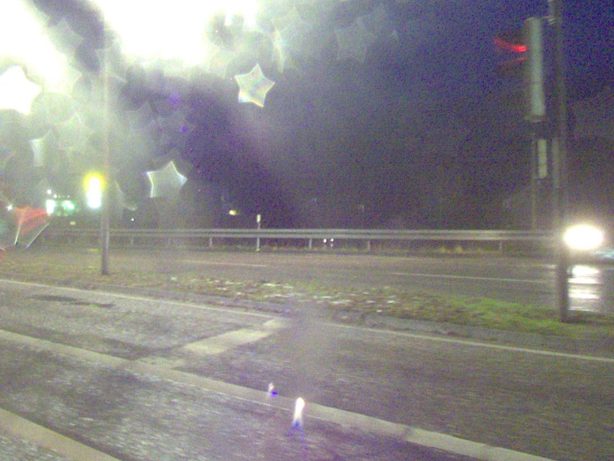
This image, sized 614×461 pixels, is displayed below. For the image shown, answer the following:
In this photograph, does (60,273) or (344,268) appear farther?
(344,268)

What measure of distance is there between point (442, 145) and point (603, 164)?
6478mm

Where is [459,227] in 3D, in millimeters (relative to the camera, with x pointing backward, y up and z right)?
(-23298, 138, 5610)

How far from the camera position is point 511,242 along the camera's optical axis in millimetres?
21533

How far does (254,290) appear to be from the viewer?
935cm

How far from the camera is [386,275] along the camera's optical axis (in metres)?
12.7

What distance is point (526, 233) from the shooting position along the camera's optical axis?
19233 millimetres

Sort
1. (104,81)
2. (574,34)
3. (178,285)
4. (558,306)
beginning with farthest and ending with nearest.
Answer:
1. (104,81)
2. (178,285)
3. (558,306)
4. (574,34)

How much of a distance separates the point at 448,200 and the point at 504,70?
17.7 m

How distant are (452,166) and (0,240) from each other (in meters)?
22.0

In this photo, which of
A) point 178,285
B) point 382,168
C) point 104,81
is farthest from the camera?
point 382,168

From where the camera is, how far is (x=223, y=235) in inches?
852

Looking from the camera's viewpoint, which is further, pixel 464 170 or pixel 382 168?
pixel 382 168

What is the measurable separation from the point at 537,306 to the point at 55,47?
7088 millimetres

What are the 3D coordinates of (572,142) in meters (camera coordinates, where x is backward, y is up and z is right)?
(-7.27, 1.00, 2.99)

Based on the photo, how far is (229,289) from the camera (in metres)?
9.21

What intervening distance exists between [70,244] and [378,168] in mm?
51520

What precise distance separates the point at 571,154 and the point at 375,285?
4.52 metres

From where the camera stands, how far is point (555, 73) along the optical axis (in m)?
7.16

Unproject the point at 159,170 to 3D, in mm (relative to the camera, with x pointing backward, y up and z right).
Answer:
(-43446, 4415, -11312)

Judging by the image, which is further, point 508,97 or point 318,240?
point 318,240

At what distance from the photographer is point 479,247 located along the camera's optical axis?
70.7 ft

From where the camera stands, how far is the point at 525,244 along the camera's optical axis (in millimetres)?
20995
